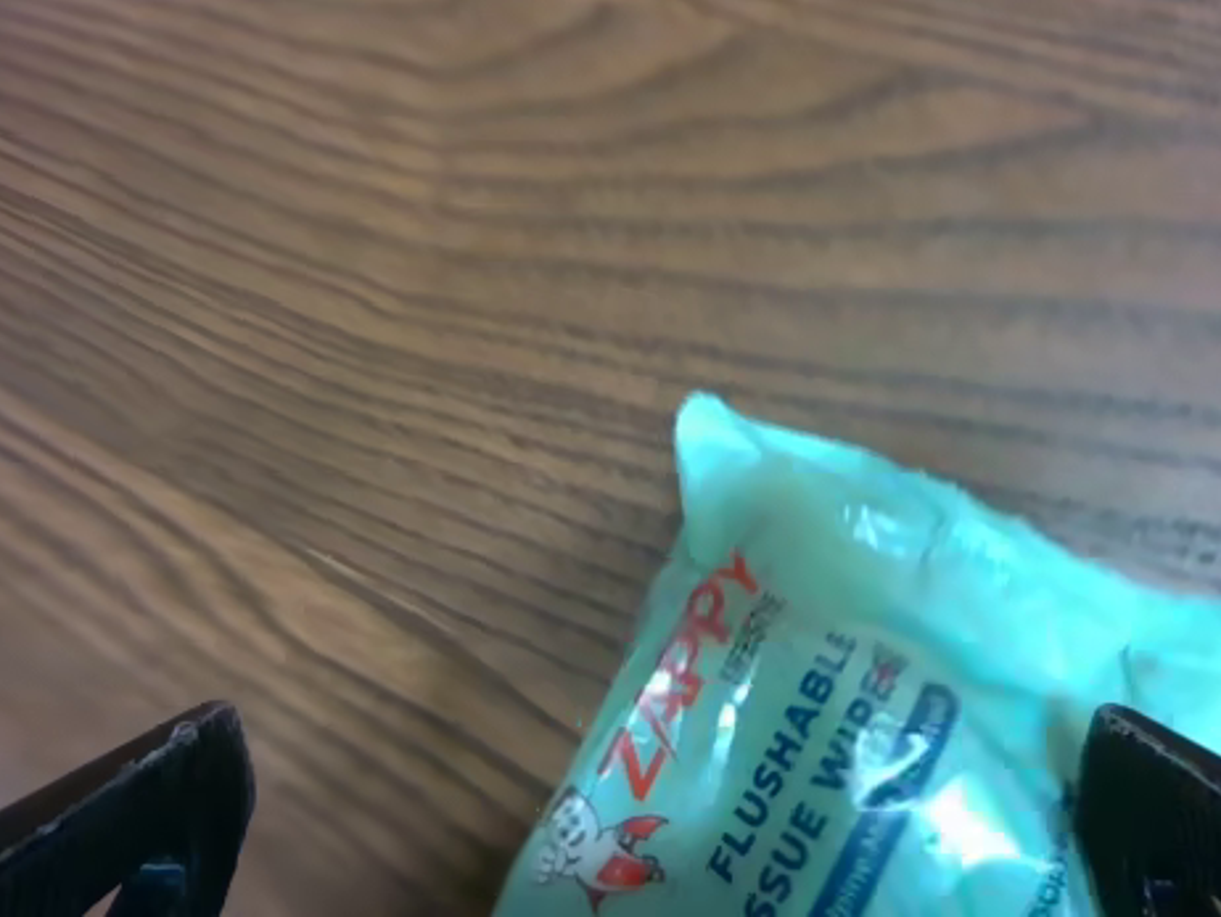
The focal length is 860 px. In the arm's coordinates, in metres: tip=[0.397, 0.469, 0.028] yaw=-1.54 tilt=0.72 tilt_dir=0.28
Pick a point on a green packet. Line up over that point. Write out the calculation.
Green packet: at (886, 648)
Spot straight below the gripper: (674, 745)
Error right in the image ≈ 0.026 m
Error up in the image ≈ 0.011 m
Image right, in the arm's axes = (cos(yaw), sin(yaw)) = (cos(-1.54), sin(-1.54)) = (0.031, -1.000)
Image up, in the arm's axes = (-sin(yaw), cos(yaw)) = (1.000, 0.031)
Move = error right × image right + error up × image up = 0.026 × (0.031, -1.000) + 0.011 × (1.000, 0.031) = (0.012, -0.026) m
Target = tip + move = (0.397, 0.469) + (0.012, -0.026) = (0.409, 0.443) m
Length of the move = √(0.012² + (-0.026)²) = 0.029 m
Lined up already (within 0.02 m)? 0.029 ≥ 0.02, so no
